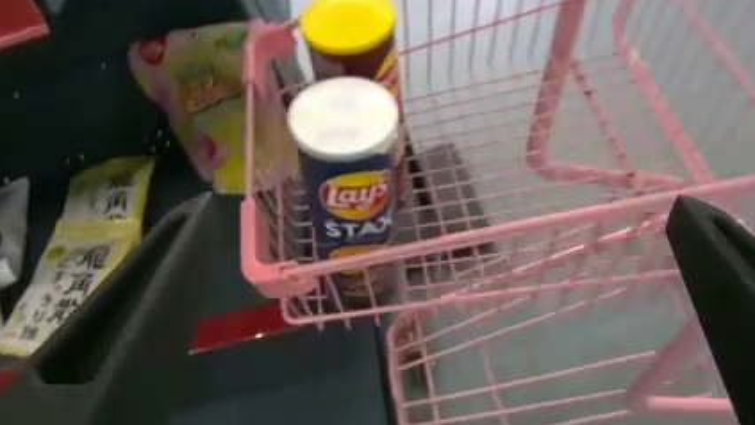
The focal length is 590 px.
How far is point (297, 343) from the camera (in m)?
1.07
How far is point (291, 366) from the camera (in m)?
1.05
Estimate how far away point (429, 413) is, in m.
1.03
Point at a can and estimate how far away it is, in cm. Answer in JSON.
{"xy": [345, 109], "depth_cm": 36.8}
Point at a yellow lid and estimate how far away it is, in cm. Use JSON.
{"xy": [348, 18], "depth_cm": 42.9}
